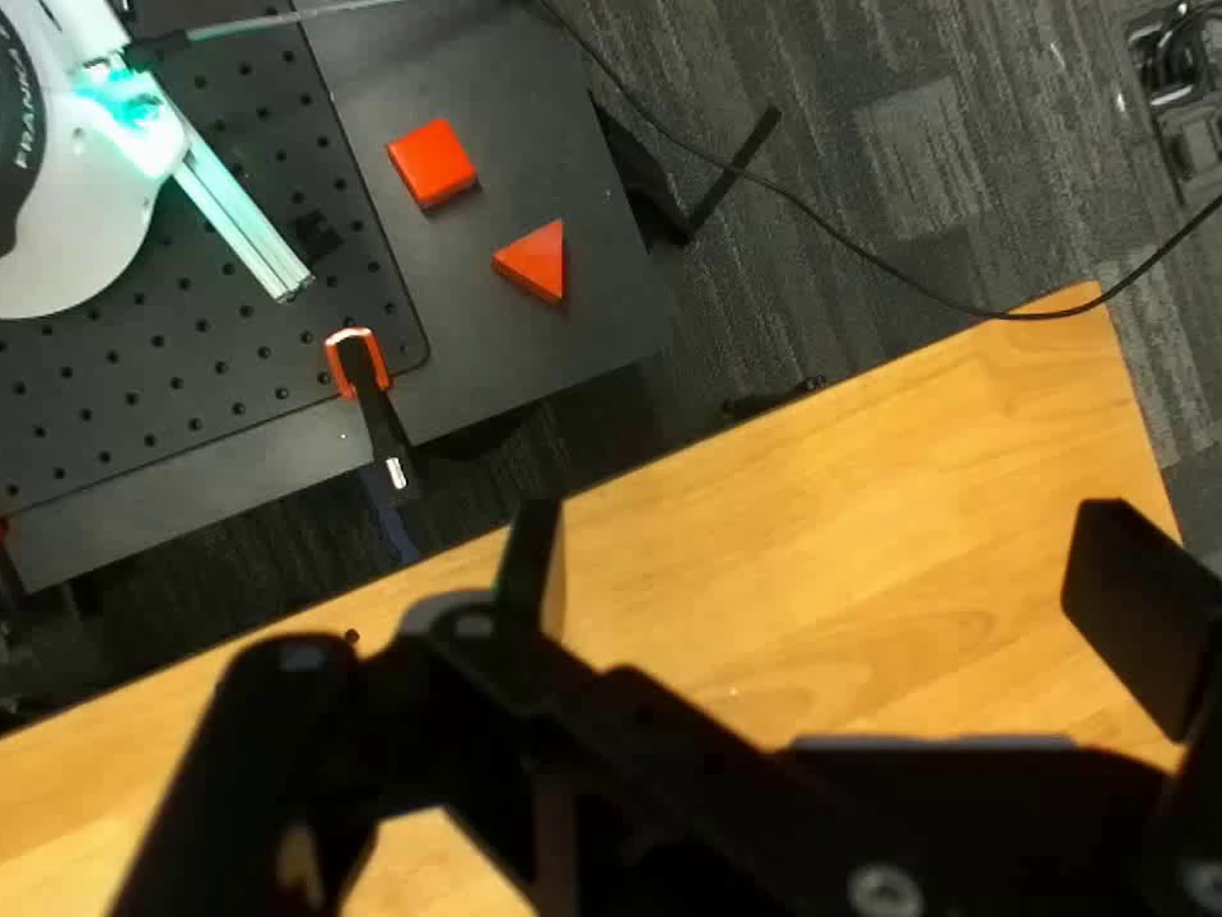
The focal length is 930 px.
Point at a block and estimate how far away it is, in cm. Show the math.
Position in the image: (434, 167)
Endpoints: (414, 131), (451, 197)
Span in the image = √((451 - 414)² + (197 - 131)²) = 76 px
Actual span ≈ 4.3 cm
Distance = focal length · actual span / span in the image = 930 · 4.3 / 76 = 52.6 cm
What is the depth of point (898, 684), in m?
0.653
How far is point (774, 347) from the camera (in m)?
1.401
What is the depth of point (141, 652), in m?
1.248
